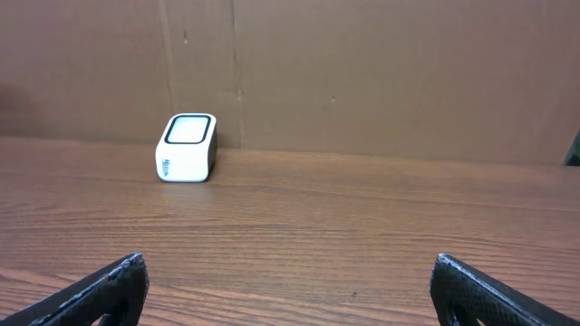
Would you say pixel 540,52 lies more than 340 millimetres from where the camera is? yes
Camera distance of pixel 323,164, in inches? 23.0 inches
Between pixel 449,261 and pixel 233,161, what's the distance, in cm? 53.1 centimetres
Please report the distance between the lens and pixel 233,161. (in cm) 59.3 centimetres
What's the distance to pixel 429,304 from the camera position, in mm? 294 millimetres
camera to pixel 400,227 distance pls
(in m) 0.406 metres
